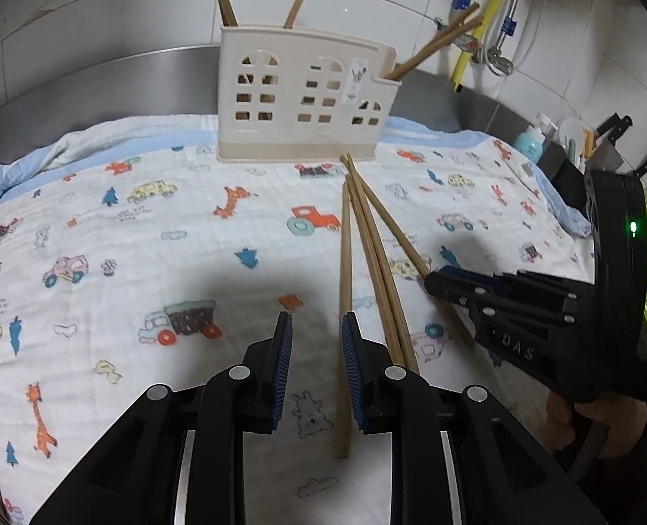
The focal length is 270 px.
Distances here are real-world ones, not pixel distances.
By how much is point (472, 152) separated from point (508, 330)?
0.477 m

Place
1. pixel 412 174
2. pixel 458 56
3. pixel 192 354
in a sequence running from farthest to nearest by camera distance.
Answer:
pixel 458 56, pixel 412 174, pixel 192 354

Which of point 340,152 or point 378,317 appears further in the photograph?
point 340,152

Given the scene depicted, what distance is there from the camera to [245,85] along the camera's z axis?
20.2cm

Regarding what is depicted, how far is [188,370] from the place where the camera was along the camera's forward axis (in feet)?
0.435

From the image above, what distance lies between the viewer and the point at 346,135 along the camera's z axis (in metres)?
0.280

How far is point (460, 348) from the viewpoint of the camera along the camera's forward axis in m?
0.178

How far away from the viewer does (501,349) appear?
11.1 cm

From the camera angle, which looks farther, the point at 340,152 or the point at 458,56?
the point at 458,56

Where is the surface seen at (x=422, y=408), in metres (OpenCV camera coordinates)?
(0.027, 0.040, 0.063)

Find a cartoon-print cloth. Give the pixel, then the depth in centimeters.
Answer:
(136,240), 17.7 centimeters

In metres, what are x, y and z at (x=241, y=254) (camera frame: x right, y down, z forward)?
(-0.060, -0.005, 0.192)

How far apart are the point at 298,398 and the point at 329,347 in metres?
0.038

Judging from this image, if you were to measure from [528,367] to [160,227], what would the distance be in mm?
259

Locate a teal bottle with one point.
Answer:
(528, 141)

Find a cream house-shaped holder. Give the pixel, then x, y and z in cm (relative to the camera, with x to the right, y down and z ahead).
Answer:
(300, 97), at (-2.1, -15.7, 22.6)

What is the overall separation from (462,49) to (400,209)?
0.349m

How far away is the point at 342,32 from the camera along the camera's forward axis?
29.6 cm

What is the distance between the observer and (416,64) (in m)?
0.219

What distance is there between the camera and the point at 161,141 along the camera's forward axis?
261 mm
